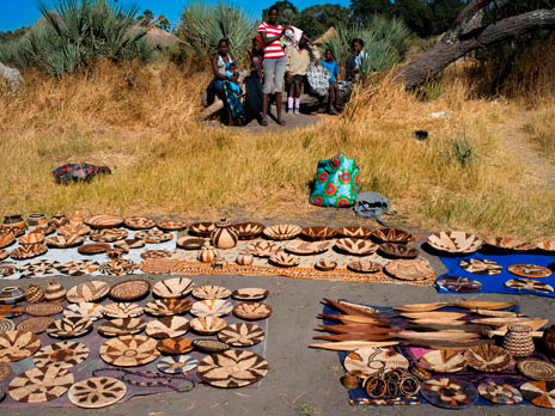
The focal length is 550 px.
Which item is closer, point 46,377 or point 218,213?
point 46,377

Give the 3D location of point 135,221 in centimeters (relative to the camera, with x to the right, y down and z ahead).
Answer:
(-139, 13, 529)

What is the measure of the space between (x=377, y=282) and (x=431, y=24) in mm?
28485

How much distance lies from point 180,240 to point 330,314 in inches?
71.9

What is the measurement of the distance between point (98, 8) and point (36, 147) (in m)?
4.72

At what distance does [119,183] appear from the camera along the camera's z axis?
6220 millimetres

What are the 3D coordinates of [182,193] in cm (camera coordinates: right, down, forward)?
(-106, -17, 603)

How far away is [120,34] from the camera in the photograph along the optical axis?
36.6 ft

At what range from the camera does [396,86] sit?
10.1m

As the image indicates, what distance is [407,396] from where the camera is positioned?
2.63m

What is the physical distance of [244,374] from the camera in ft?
9.21

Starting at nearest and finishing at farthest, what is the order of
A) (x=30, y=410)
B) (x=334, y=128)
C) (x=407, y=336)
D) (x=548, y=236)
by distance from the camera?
1. (x=30, y=410)
2. (x=407, y=336)
3. (x=548, y=236)
4. (x=334, y=128)

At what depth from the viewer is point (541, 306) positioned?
143 inches

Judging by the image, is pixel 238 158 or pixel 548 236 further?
pixel 238 158

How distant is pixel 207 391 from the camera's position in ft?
8.84

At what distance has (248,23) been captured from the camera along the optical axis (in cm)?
1180

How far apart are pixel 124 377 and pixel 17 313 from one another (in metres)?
1.14

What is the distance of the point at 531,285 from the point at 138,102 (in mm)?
7724

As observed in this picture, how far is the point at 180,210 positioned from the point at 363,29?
850 centimetres

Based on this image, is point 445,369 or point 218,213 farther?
point 218,213

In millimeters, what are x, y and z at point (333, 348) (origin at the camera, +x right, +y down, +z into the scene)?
(311, 789, 3078)

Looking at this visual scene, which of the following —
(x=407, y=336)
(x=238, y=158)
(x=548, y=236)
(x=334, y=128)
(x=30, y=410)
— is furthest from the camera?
(x=334, y=128)

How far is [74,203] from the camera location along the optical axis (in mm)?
5813
